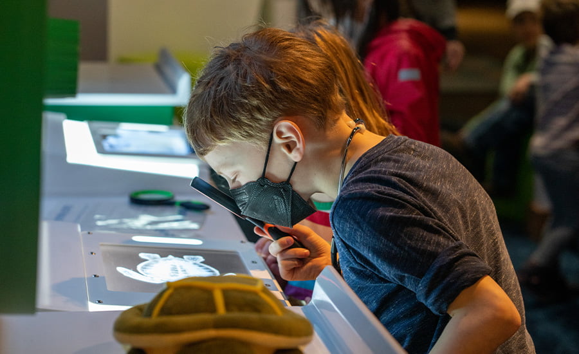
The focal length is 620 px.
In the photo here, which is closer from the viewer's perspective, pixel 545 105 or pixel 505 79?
pixel 545 105

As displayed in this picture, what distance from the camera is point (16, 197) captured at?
0.65m

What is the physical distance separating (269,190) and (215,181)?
0.28 metres

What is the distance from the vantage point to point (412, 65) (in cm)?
197

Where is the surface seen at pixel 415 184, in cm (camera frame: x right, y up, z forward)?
(18, -1, 88)

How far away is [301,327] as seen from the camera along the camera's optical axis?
1.98 feet

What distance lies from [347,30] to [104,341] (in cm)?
152

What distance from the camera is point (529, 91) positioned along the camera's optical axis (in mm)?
3662

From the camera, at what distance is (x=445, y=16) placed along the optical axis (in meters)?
2.52

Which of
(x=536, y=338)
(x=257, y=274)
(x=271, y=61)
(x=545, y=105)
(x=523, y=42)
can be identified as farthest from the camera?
(x=523, y=42)

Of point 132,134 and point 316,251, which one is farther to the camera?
point 132,134

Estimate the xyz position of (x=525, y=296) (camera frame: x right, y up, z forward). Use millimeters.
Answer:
(1158, -585, 3023)

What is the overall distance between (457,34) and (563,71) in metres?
0.68

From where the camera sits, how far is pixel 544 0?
2.87 m

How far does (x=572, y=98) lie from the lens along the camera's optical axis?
2.99m

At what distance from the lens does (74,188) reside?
1.64 metres

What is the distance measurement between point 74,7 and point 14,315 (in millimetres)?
3020

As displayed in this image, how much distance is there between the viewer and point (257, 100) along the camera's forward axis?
0.98m

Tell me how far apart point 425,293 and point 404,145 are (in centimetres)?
27

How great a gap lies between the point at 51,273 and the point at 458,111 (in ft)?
18.2

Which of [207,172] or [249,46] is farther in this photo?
[207,172]

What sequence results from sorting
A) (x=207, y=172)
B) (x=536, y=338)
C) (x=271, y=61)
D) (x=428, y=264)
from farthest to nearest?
(x=536, y=338) > (x=207, y=172) > (x=271, y=61) > (x=428, y=264)

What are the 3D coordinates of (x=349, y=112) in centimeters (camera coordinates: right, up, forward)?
(12, 12, 119)
